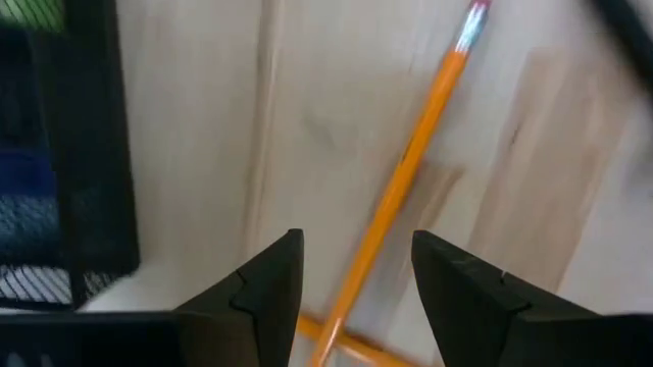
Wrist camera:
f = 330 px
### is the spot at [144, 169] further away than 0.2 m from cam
no

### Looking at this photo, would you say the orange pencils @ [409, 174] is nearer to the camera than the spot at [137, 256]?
yes

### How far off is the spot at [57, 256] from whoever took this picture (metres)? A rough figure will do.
approx. 0.16 m

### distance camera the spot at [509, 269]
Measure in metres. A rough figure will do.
approx. 0.15 m

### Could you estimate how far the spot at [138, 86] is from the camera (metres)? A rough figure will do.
approx. 0.14 m

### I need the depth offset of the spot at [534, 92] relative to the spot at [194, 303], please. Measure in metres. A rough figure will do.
approx. 0.07 m

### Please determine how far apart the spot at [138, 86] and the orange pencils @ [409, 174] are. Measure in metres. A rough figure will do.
approx. 0.12 m

